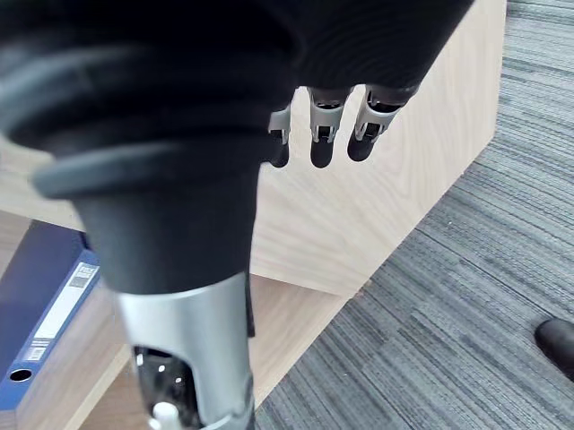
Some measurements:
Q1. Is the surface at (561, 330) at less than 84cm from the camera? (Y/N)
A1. Y

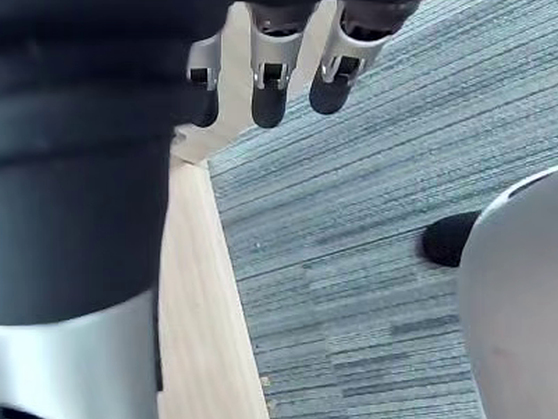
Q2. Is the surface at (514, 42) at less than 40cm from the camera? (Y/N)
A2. N

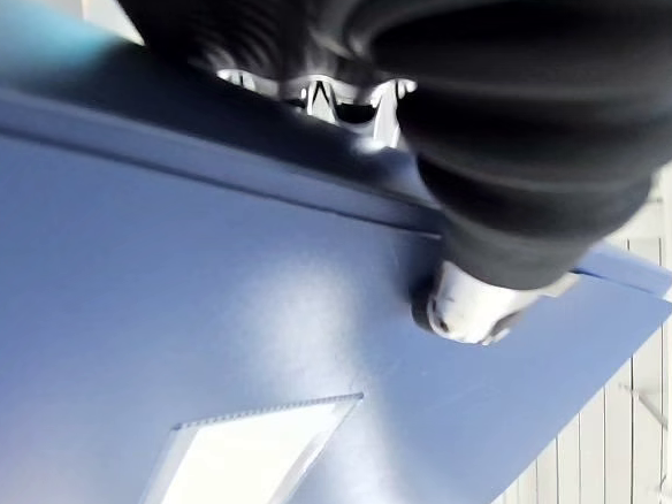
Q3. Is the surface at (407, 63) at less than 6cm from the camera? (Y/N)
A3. Y

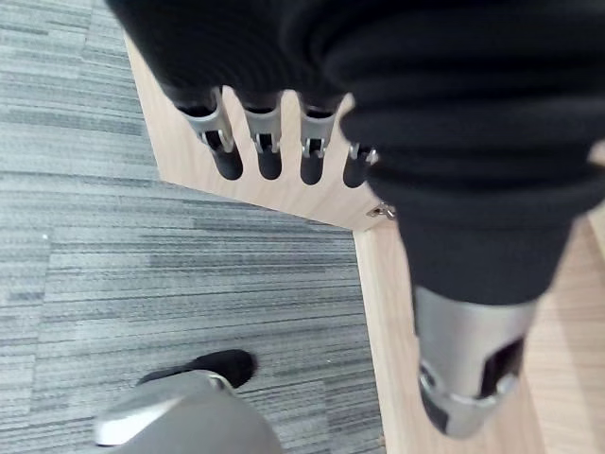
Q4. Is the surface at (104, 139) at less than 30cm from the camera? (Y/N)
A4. N

